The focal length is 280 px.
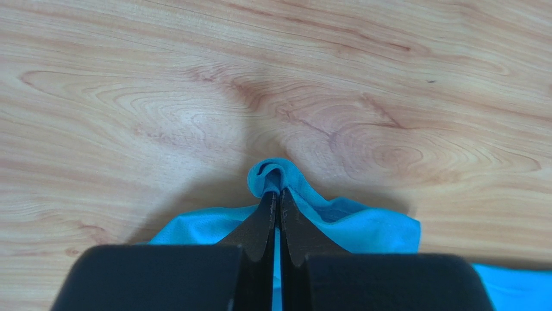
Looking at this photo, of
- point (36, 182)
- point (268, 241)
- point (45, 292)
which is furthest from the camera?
point (45, 292)

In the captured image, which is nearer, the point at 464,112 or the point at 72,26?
the point at 72,26

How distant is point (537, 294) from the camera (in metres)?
0.227

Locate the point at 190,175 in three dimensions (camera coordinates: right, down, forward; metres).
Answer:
(-0.053, 0.010, 0.167)

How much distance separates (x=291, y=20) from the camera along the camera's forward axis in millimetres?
145

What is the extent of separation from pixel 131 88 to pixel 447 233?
0.226 metres

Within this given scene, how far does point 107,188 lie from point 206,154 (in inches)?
2.47

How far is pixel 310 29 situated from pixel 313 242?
0.375ft

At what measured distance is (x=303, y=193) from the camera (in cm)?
17.0

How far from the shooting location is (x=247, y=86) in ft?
0.504

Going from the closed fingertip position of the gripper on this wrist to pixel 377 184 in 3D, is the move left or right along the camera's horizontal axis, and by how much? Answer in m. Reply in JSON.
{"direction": "right", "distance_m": 0.064}

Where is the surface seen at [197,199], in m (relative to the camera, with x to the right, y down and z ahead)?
(-0.051, 0.025, 0.172)

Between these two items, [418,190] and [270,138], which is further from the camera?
[418,190]

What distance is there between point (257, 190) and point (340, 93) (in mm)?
73

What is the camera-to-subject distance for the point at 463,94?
167 mm

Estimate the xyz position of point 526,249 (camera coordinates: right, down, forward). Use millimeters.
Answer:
(189, 69, 212)

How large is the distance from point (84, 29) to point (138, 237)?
12.1 cm

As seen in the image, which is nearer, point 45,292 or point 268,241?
point 268,241

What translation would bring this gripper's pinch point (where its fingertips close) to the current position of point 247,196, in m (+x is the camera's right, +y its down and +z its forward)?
(-0.020, 0.005, 0.025)

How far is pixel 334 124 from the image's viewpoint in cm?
16.6

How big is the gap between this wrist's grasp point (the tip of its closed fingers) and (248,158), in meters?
0.032

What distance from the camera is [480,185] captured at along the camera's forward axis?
0.190 meters

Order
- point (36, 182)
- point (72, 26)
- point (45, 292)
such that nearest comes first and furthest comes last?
point (72, 26)
point (36, 182)
point (45, 292)

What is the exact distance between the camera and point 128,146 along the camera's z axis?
0.158 metres

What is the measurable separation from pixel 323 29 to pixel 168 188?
127mm

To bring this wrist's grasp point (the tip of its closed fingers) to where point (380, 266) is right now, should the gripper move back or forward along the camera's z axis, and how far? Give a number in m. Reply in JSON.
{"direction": "back", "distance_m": 0.117}

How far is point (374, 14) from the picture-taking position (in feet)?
0.486
